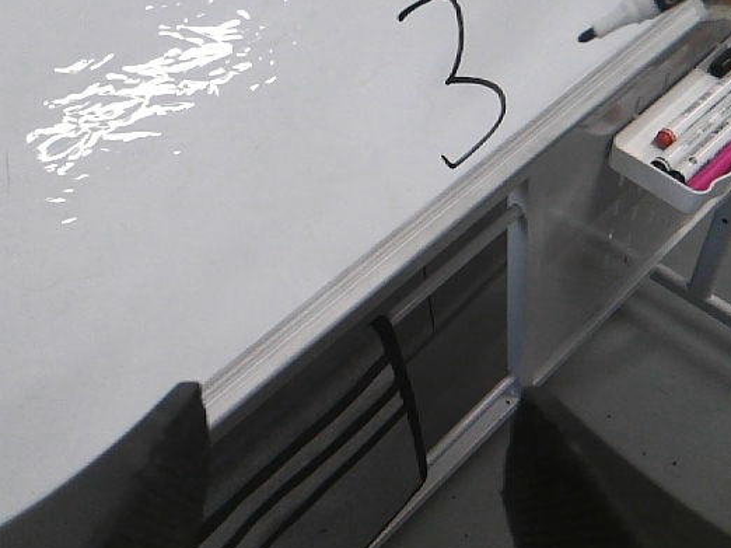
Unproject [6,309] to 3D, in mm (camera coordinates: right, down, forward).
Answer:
(-145, 14, 281)

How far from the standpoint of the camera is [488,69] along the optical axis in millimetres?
373

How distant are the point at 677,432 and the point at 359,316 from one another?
0.93 m

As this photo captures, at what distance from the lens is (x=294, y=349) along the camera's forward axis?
33.9 cm

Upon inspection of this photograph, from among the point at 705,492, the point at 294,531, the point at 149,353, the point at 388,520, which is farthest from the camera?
the point at 705,492

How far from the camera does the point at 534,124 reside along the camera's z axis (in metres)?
0.39

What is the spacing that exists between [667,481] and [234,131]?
1.00 metres

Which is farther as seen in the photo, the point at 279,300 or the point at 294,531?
the point at 294,531

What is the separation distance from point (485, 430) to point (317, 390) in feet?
1.10

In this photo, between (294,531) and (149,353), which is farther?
(294,531)

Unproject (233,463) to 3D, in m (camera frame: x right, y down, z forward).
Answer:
(-0.080, 0.113, 0.423)

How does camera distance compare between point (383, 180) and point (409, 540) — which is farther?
point (409, 540)

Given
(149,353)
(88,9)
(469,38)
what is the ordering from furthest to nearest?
(469,38)
(149,353)
(88,9)

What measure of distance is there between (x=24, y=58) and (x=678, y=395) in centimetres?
113.5

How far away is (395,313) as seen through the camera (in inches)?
18.53

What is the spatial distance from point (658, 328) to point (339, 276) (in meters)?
1.03

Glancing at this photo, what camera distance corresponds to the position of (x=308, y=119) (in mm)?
331

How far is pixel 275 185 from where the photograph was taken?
1.072 feet

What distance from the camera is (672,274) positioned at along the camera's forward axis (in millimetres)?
1197

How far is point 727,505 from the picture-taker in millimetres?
1048

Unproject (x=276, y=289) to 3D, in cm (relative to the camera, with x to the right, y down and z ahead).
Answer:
(-4.3, 0.7, 33.4)

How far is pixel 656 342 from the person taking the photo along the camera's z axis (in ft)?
4.00
